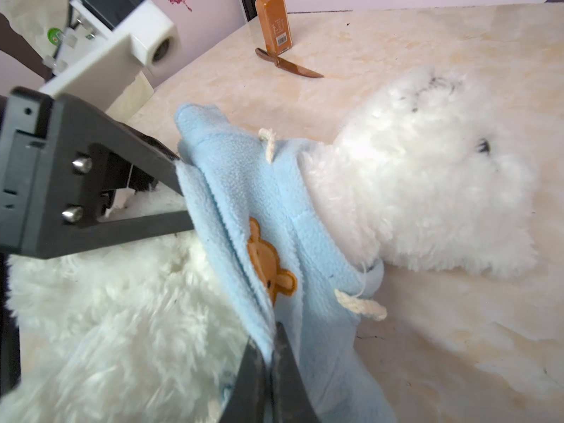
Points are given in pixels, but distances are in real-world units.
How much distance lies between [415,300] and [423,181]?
86 millimetres

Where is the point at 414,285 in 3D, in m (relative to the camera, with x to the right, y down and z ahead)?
(0.092, 0.048, 0.176)

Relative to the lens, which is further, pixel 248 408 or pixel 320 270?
pixel 320 270

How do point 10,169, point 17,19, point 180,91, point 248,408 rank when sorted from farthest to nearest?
point 180,91 → point 17,19 → point 10,169 → point 248,408

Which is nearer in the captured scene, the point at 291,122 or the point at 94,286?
the point at 94,286

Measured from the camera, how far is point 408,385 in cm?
14.8

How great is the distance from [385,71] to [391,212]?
28.7cm

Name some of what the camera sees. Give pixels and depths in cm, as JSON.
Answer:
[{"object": "jar", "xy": [274, 25], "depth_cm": 41.9}]

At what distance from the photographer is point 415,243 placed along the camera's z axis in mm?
138

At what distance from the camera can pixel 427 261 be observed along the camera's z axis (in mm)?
148

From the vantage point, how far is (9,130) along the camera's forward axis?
9.0 centimetres

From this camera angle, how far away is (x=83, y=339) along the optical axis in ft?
0.311

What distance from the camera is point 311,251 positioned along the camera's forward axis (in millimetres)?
114

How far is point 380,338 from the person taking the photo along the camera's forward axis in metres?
0.164

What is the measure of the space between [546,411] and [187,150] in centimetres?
22.0

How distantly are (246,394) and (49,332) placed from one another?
0.337 feet

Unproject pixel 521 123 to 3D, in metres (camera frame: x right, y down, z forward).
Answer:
(0.220, -0.077, 0.230)

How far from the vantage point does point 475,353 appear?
150mm
